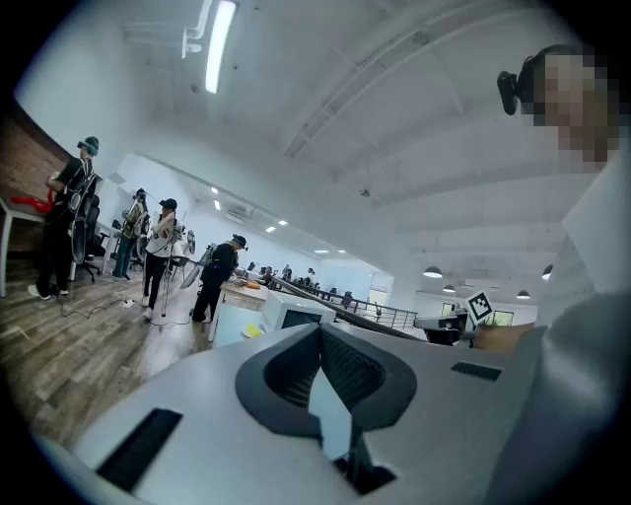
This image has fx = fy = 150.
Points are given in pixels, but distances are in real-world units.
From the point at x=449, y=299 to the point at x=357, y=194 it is 6.11 m.
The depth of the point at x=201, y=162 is 1.96 m.
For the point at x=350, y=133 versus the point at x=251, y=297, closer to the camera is the point at x=251, y=297.
